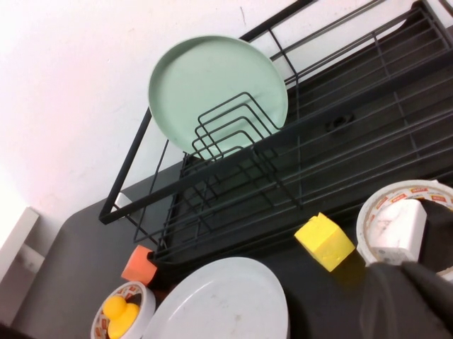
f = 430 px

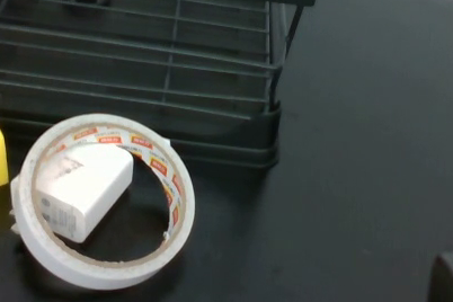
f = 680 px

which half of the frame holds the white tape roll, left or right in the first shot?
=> Right
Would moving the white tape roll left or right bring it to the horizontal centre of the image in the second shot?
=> Right
